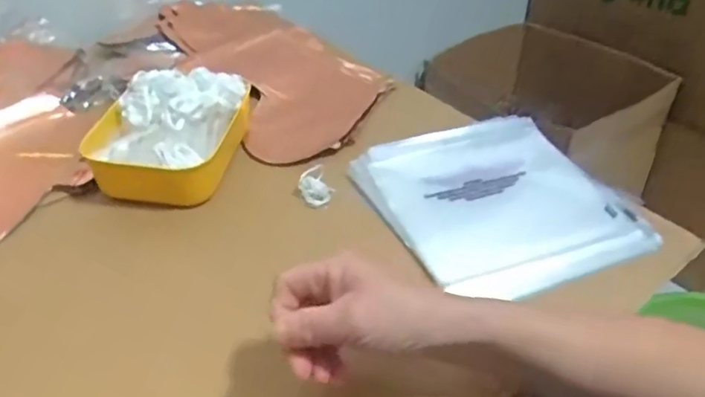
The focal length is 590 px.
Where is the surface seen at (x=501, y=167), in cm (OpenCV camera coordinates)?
(15.9, -3.3, 63.2)

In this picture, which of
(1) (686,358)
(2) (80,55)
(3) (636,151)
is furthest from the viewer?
(3) (636,151)

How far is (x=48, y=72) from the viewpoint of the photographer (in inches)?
31.24

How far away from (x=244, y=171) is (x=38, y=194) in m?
0.211

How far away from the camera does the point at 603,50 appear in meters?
1.521

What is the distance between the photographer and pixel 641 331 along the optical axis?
395mm

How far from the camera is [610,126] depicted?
1394 mm

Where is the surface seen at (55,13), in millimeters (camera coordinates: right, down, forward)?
(-436, -271, 869)

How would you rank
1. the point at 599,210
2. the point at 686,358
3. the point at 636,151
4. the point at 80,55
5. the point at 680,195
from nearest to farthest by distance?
1. the point at 686,358
2. the point at 599,210
3. the point at 80,55
4. the point at 636,151
5. the point at 680,195

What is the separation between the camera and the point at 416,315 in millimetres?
368

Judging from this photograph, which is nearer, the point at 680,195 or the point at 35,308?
the point at 35,308

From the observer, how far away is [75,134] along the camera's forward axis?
2.309ft

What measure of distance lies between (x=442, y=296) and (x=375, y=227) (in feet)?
0.655

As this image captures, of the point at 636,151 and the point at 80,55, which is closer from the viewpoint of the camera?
the point at 80,55

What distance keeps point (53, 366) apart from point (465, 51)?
129.0 centimetres

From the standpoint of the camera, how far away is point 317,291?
15.22 inches

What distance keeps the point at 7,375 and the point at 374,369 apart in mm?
301

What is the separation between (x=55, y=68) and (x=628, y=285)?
743mm

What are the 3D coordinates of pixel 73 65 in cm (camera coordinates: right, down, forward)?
(-37.8, -18.1, 80.5)

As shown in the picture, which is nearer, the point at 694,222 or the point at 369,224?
the point at 369,224

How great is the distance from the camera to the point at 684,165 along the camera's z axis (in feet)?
5.517

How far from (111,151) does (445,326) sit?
1.240 ft

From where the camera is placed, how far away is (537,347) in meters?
0.384
